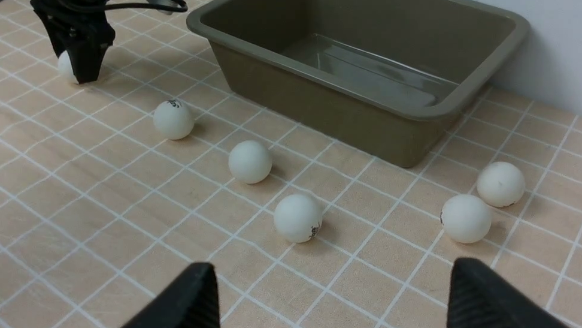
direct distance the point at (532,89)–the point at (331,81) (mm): 266
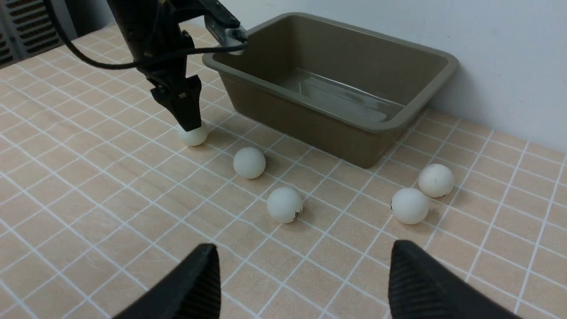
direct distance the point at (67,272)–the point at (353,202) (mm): 312
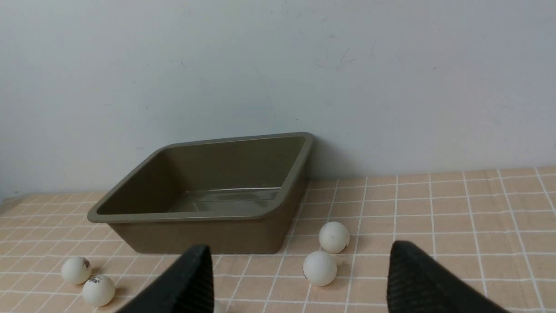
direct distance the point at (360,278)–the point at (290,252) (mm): 108
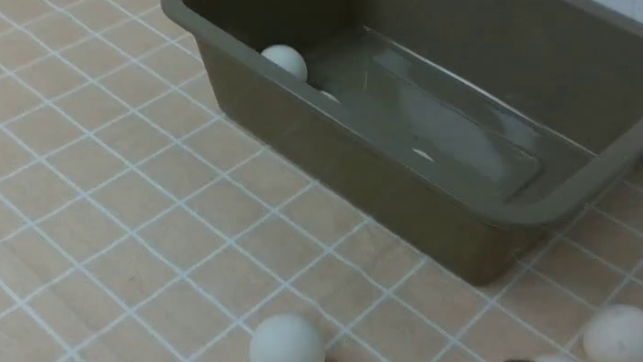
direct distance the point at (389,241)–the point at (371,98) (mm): 146
